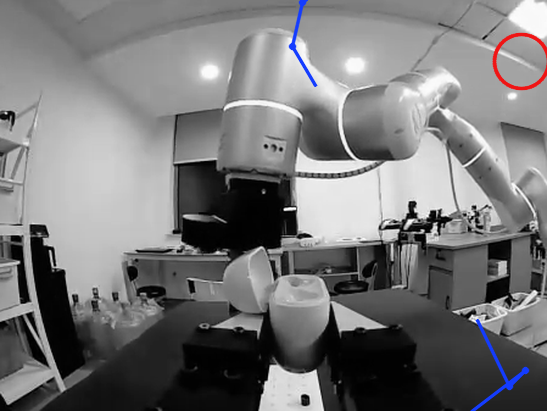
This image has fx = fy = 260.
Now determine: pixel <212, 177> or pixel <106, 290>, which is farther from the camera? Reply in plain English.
Given pixel <212, 177> and pixel <106, 290>, the farther one from the lens is pixel <212, 177>.
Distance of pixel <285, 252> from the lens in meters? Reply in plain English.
Pixel <285, 252> is at a depth of 2.55m.
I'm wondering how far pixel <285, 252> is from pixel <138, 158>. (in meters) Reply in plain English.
Measured point to point, pixel <138, 158> and pixel <285, 252> are 2.06m apart.
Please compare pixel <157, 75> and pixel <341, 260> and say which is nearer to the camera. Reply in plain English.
From the camera's viewpoint, the closer of pixel <157, 75> and pixel <341, 260> is pixel <157, 75>.
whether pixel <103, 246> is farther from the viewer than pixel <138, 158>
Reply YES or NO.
NO
